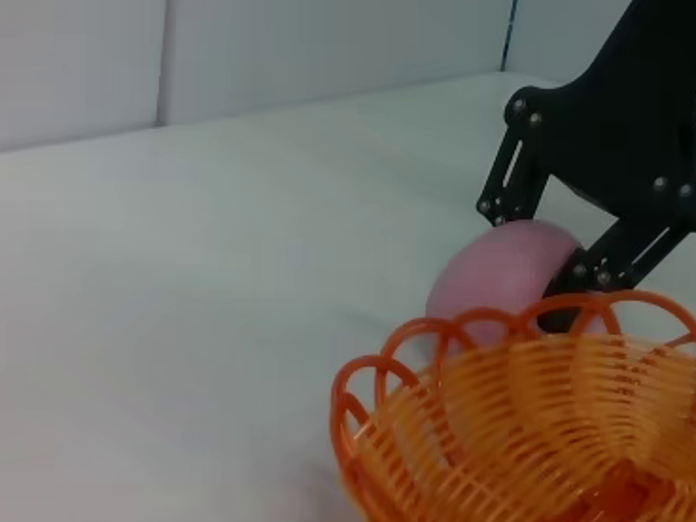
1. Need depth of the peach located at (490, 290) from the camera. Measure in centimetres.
37.9 centimetres
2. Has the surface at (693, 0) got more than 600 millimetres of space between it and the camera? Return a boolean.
false
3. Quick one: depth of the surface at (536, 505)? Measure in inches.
12.6 inches
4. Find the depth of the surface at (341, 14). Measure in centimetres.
72.1 centimetres
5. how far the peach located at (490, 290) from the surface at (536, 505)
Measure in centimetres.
8.3 centimetres
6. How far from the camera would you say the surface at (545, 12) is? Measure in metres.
0.880 metres
